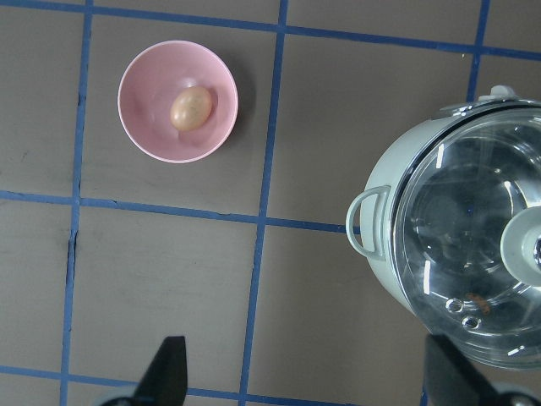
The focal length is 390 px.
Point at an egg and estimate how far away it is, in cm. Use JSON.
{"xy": [190, 108], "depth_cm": 45.8}
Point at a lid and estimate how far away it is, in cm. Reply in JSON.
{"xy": [473, 237], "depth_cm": 44.5}
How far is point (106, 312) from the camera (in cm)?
51.0
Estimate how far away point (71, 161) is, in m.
0.49
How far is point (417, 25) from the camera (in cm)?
47.6
